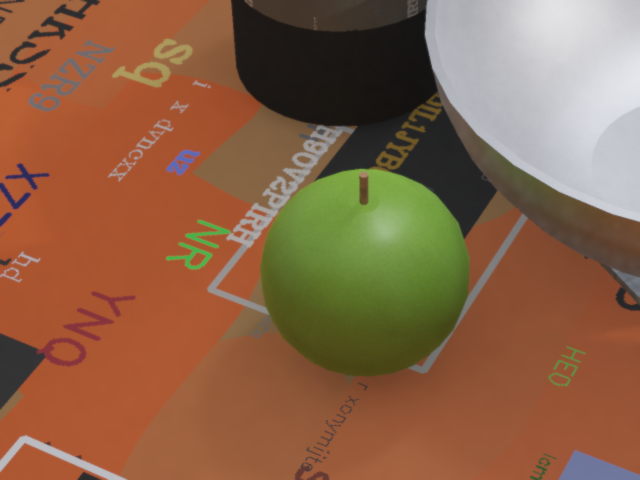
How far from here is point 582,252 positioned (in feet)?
1.620

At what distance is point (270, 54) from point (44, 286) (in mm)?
108

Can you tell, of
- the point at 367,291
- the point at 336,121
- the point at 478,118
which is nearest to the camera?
the point at 367,291

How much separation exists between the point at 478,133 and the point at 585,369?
0.078 meters

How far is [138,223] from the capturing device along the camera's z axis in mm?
554

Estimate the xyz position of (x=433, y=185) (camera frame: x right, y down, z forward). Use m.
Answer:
(0.037, -0.018, 0.563)

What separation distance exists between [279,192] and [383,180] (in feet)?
0.272

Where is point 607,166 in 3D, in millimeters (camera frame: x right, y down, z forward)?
(92, -24, 557)

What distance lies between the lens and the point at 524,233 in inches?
21.48

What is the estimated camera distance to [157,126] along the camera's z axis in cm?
58.8

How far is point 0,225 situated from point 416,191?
147mm

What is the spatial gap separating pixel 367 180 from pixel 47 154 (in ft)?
0.494

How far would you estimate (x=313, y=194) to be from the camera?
0.485 metres

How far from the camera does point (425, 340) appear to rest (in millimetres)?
479

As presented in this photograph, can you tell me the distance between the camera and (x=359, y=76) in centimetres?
56.6

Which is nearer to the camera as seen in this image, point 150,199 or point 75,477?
point 75,477

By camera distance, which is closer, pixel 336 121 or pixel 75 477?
pixel 75 477

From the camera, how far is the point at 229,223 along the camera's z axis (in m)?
0.553

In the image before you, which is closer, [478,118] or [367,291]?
[367,291]

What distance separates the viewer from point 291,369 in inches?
19.98

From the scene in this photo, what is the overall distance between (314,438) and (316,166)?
0.377 feet

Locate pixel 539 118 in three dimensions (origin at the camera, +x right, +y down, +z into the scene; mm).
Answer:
(72, -40, 565)

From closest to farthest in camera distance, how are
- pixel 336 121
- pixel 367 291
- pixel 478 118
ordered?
pixel 367 291 < pixel 478 118 < pixel 336 121
